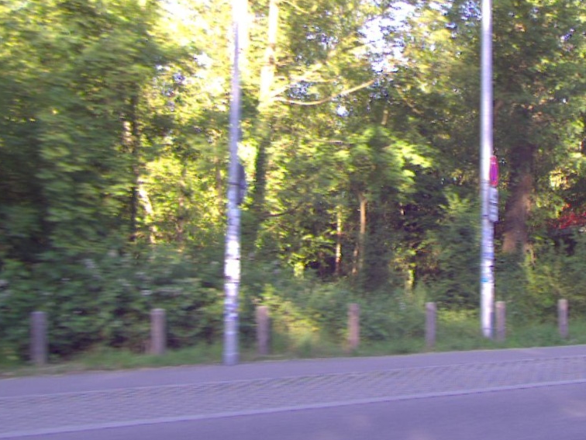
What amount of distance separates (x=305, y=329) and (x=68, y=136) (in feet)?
15.6

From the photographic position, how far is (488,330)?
14.7m

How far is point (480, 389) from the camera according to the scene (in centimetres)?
808

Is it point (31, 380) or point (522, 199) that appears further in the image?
point (522, 199)

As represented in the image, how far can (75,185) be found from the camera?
42.2 ft

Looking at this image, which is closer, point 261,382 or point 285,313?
point 261,382

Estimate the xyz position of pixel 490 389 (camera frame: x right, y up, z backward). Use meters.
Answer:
(2.10, -1.73, -7.90)

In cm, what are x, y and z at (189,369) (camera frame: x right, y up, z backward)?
(-129, -185, -987)

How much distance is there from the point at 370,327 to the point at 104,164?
5.90m

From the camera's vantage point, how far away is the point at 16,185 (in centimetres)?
1364

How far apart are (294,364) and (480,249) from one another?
20.0 ft

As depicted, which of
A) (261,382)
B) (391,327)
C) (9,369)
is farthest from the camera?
(391,327)

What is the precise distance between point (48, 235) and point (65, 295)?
7.52 ft

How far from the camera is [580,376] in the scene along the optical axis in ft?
28.7

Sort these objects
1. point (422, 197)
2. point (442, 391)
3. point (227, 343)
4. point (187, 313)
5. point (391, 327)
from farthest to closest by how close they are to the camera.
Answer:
1. point (422, 197)
2. point (391, 327)
3. point (187, 313)
4. point (227, 343)
5. point (442, 391)

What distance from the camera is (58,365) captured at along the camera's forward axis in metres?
10.4

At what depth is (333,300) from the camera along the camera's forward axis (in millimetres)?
13857

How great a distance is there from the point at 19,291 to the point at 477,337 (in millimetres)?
7855

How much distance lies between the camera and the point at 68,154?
1225 centimetres

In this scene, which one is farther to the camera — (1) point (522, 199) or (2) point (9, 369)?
(1) point (522, 199)

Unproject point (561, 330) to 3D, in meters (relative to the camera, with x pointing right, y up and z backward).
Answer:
(5.24, -2.06, -14.38)

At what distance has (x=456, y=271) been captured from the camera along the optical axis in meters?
16.2

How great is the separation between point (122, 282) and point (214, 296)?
62.2 inches
